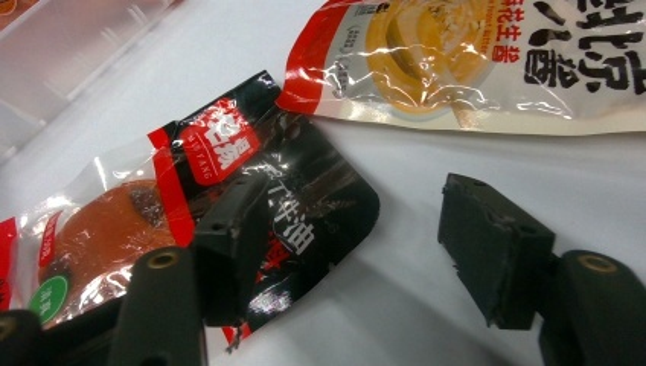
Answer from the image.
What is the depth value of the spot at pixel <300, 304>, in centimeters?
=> about 11.0 centimeters
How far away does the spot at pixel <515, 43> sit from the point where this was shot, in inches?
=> about 4.5 inches
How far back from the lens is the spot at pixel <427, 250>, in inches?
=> about 4.1 inches
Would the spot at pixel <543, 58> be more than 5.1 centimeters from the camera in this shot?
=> yes
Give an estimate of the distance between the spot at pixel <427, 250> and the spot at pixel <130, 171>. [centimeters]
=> about 14.0 centimeters
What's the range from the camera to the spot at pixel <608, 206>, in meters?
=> about 0.095 meters
